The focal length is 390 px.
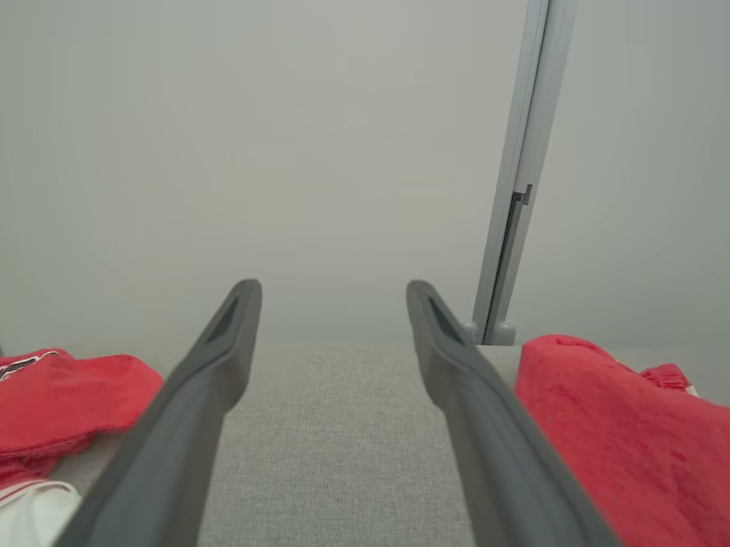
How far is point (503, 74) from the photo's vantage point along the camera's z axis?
0.573 meters

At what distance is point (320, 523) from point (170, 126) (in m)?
0.590

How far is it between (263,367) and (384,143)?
1.305 feet

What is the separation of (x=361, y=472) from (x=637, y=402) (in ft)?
0.598

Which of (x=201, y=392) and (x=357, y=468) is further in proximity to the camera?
(x=357, y=468)

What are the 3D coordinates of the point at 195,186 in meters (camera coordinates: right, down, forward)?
(-0.281, -0.143, 0.618)

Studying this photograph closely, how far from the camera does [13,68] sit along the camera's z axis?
53.3 cm

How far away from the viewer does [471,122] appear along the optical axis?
597mm

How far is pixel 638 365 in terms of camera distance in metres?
0.422

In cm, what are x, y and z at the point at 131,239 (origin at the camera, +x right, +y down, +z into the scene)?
(-41.1, -5.9, 64.7)

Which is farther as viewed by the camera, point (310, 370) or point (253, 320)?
point (310, 370)

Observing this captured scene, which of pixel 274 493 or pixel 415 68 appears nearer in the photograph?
pixel 274 493

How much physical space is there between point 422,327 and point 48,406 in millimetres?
280

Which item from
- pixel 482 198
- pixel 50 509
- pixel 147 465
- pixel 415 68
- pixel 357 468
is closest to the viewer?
pixel 147 465

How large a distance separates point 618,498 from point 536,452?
21.8 centimetres

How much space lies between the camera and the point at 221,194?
0.624 meters

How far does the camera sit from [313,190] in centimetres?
62.7

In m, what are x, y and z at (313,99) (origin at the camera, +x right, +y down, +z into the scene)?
(-0.079, -0.265, 0.574)

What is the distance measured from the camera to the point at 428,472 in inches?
10.52

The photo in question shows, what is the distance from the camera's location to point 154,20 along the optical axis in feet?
1.718

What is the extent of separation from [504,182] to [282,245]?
38.8 centimetres

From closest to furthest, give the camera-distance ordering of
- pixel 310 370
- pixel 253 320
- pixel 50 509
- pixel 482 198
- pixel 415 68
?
pixel 253 320
pixel 50 509
pixel 310 370
pixel 415 68
pixel 482 198

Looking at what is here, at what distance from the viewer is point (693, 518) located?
0.650ft
